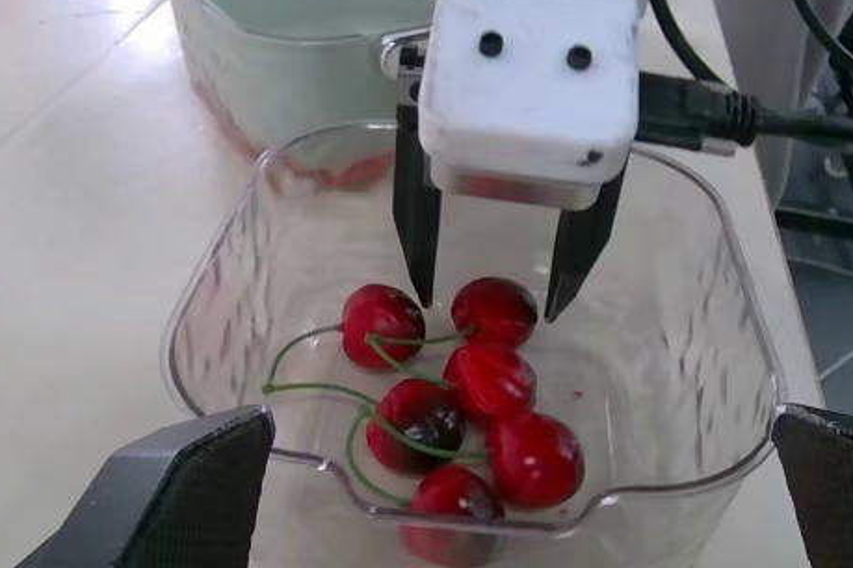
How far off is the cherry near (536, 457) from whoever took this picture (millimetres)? ~217 mm.
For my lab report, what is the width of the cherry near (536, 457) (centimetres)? ~2.7 cm.
